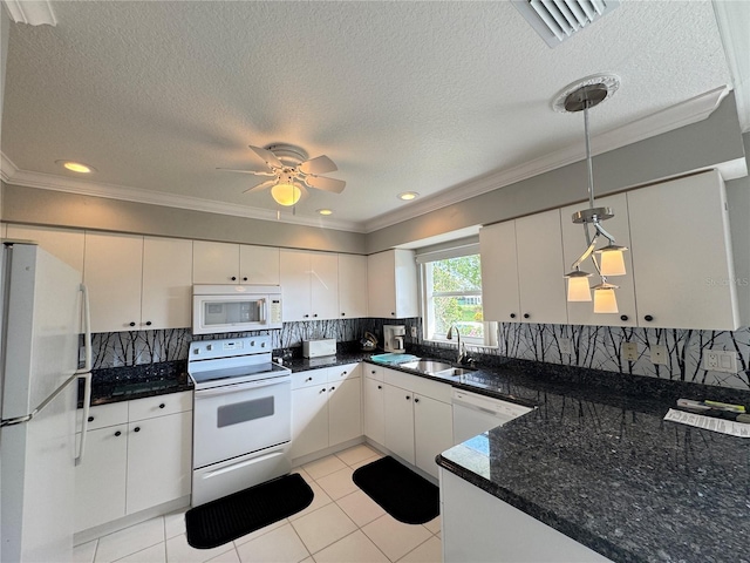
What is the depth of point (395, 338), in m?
3.613
